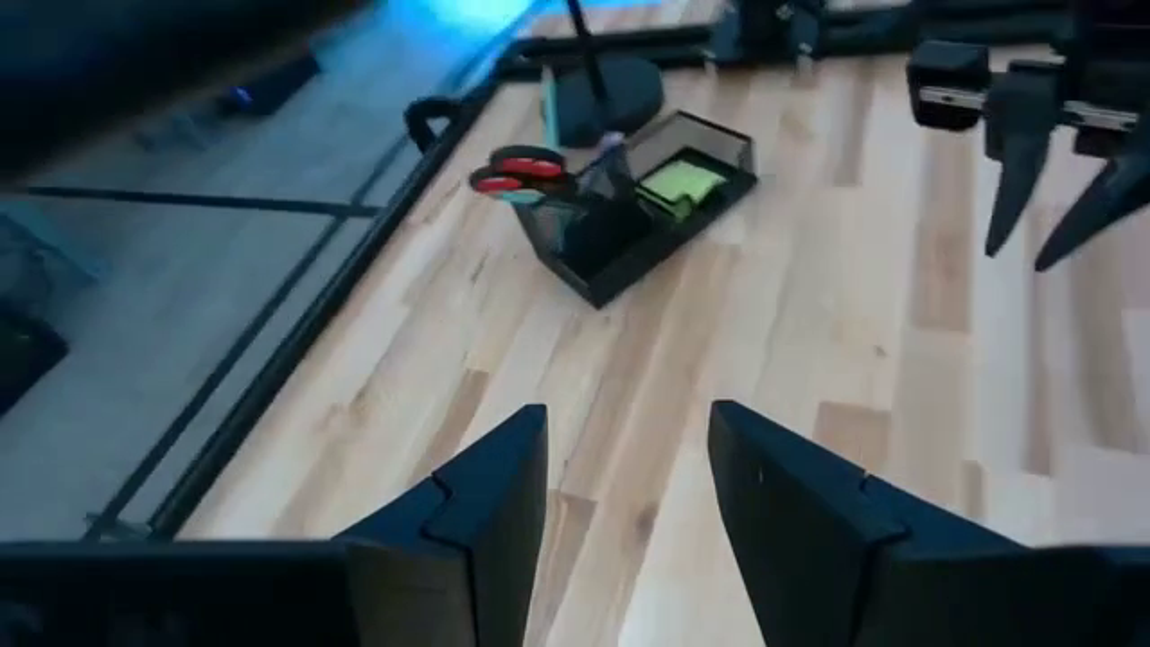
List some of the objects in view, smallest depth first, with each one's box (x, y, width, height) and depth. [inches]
1. red and black scissors: [469, 146, 108, 59], 19.1 in
2. black mesh desk organizer: [514, 111, 242, 196], 21.9 in
3. green sticky note pad: [641, 160, 85, 45], 23.2 in
4. black round lamp base: [555, 56, 110, 91], 27.6 in

